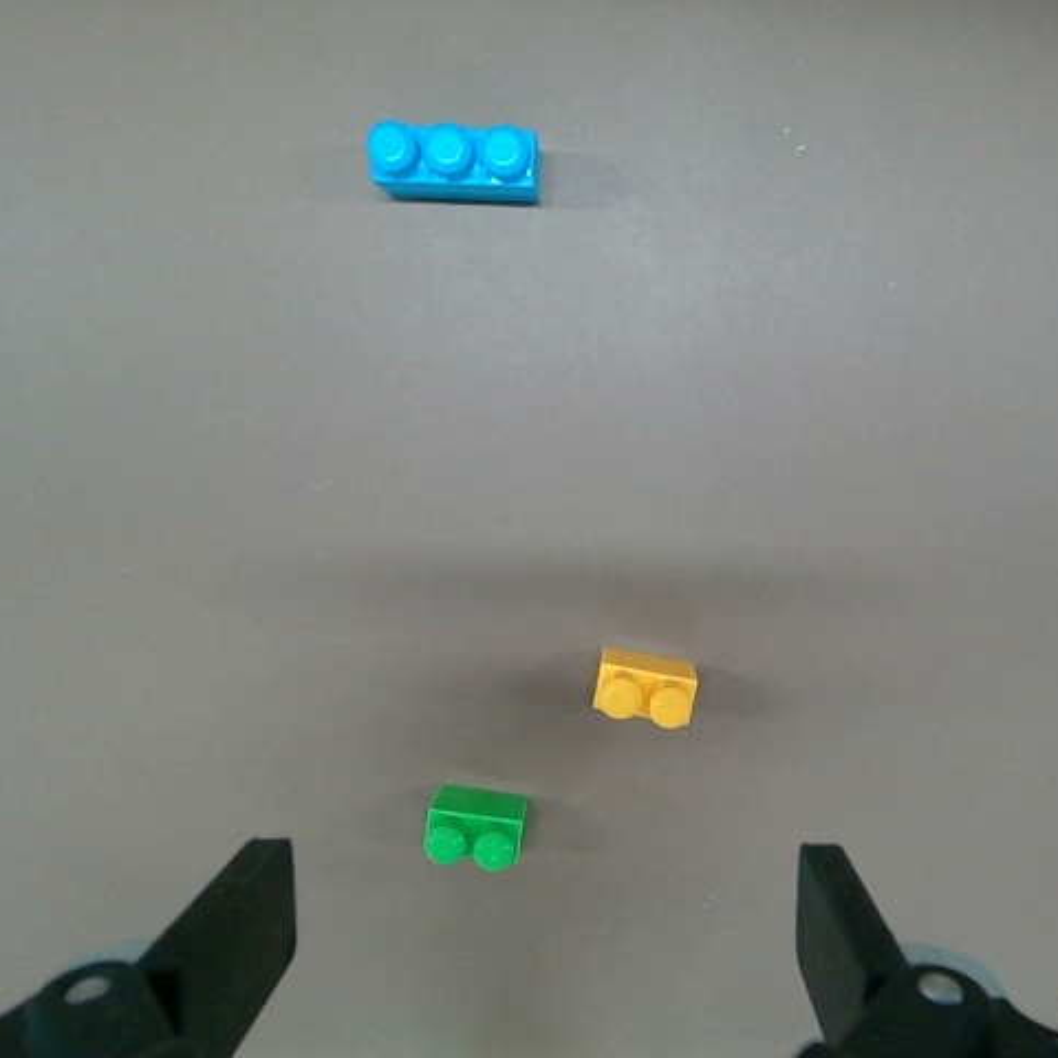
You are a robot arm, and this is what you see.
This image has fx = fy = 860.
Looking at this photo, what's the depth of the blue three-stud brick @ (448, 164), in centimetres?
about 47.9cm
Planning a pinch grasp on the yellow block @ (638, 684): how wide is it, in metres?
about 0.039m
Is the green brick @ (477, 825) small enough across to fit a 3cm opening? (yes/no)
no
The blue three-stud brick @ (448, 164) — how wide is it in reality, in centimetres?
about 4.3cm
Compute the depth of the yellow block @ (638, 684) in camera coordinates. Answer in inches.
about 21.2in
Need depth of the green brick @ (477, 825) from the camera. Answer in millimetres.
about 555mm
